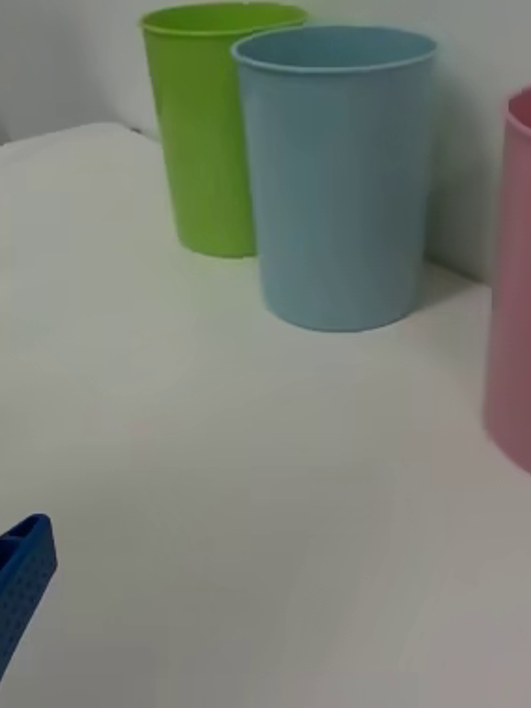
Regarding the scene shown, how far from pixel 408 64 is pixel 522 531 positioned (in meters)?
0.326

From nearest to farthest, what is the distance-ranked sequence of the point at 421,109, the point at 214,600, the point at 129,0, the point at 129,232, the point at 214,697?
1. the point at 214,697
2. the point at 214,600
3. the point at 421,109
4. the point at 129,232
5. the point at 129,0

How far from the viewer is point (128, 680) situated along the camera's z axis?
375 millimetres

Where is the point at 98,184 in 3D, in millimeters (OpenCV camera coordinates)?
(-212, -217, 946)

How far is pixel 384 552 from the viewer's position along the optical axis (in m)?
0.428

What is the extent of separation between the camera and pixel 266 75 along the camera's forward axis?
1.699 feet

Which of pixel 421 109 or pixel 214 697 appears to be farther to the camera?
pixel 421 109

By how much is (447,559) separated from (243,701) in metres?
0.137

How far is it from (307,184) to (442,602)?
0.314 meters

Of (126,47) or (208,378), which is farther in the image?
(126,47)

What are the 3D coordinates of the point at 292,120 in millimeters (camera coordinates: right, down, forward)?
(20, -170, 527)

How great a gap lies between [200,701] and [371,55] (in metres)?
0.514

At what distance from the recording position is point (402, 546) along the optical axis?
0.429 meters

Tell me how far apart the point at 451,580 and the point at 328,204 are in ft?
0.953

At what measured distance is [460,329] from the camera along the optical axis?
0.616m

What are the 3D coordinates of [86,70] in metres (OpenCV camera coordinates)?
(-0.279, -0.446, 1.155)

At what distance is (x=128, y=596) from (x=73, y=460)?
127 millimetres

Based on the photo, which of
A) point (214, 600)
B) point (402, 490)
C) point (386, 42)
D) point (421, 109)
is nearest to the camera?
point (214, 600)

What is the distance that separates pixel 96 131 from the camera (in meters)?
1.132

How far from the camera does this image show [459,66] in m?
0.603

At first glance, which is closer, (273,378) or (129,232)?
(273,378)

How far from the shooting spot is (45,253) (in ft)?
2.579

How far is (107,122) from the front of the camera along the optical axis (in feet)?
3.832
